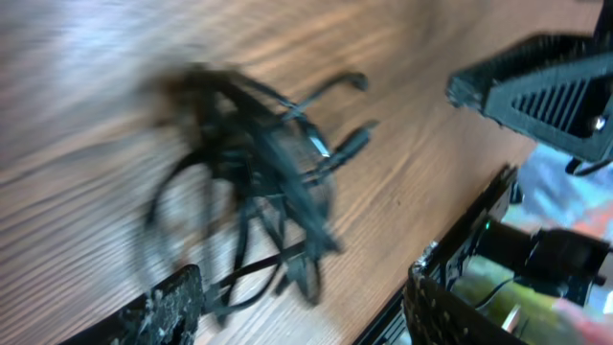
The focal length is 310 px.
Let me know whether the spot at column 18, row 155 is farther from the camera than 6.3cm. Return a boolean. true
Find the depth of the spot at column 463, row 212. Use centimetres. about 48.8cm
What's the camera's distance to the spot at column 443, row 281? Use centimetres. about 45.5cm
From where this photo was taken, how far away is the spot at column 351, row 236? Use centimetres. about 31.1cm
distance camera the spot at column 22, row 199
Use centimetres. about 13.5cm
